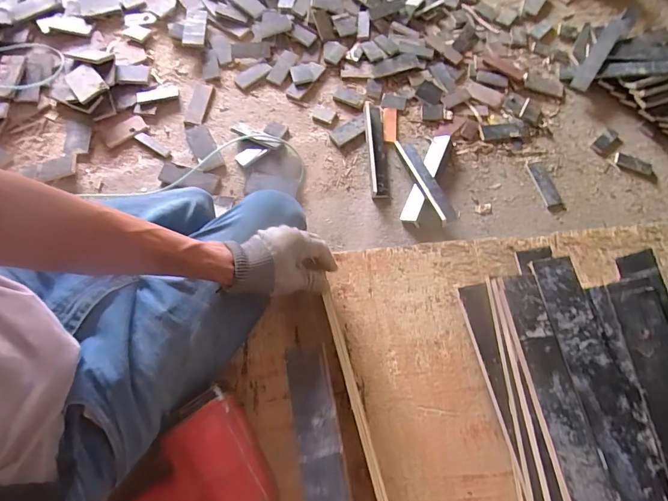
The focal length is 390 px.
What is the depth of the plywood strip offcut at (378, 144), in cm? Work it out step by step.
Edges: (371, 102), (380, 198)
Physical span ≈ 34.8 cm
Span in the image = √((380 - 371)² + (198 - 102)²) = 96 px
Depth = focal length · physical span / span in the image = 390 · 34.8 / 96 = 141.4 cm
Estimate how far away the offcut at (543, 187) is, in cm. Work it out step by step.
Edges: (532, 162), (558, 212)
Physical span ≈ 20.1 cm
Span in the image = √((558 - 532)² + (212 - 162)²) = 56 px
Depth = focal length · physical span / span in the image = 390 · 20.1 / 56 = 140.0 cm
